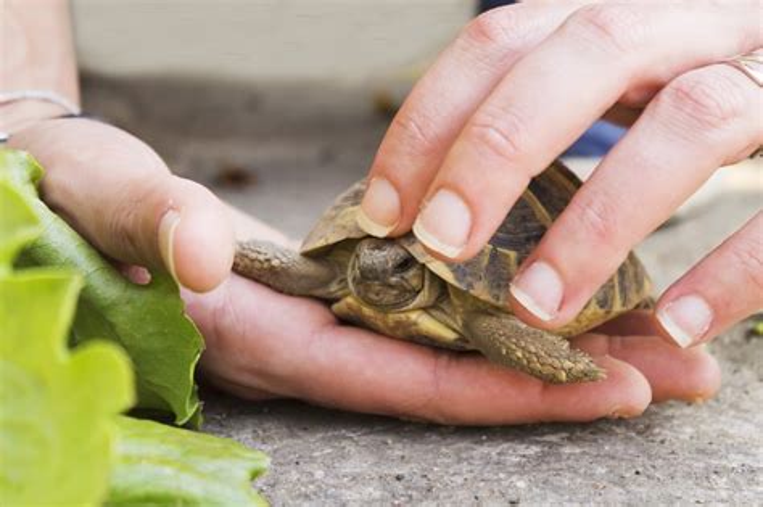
What's the z-distance of the tortoise from the camera, in mm? Format: JSON
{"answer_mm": 378}
Order pixel [47, 419] and pixel [306, 324] by distance to the camera: which is closest? Format: JSON
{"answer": "pixel [47, 419]"}
Estimate the distance between the camera and pixel [433, 361]. Measure in mm. Format: JSON
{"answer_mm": 361}
i need the depth for pixel [713, 15]
Measure in mm. Format: JSON
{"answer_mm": 358}
